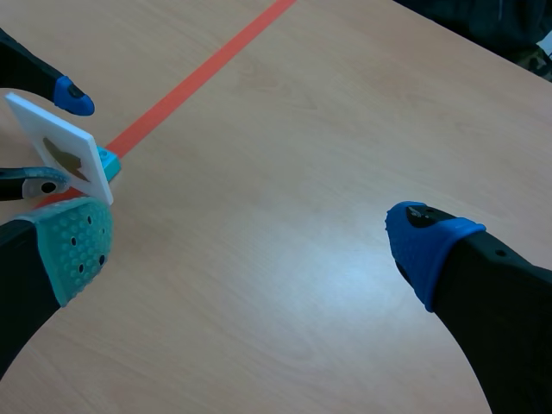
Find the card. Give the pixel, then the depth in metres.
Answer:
[56, 142], 0.242 metres

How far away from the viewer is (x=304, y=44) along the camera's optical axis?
452 millimetres

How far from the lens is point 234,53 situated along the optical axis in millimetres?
421

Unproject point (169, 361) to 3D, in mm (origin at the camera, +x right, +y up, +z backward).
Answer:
(-85, -119, -254)

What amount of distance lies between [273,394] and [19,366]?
18.4 centimetres

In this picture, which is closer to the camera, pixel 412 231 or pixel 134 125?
pixel 412 231

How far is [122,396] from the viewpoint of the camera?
0.239 m

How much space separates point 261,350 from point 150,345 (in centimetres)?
8.6

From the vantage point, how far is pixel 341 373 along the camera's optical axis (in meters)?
0.272

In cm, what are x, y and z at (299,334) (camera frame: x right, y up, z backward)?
(1.5, -10.7, -28.0)

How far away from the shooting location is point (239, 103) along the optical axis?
0.384 m

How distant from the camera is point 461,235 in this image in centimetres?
8.0

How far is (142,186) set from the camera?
317mm

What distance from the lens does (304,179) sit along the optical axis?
0.352 m

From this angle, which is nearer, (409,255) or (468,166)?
(409,255)

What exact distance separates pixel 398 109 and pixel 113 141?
334 mm

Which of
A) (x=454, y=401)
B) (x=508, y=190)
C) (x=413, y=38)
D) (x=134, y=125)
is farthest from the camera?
(x=413, y=38)

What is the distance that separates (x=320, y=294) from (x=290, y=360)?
0.061 meters
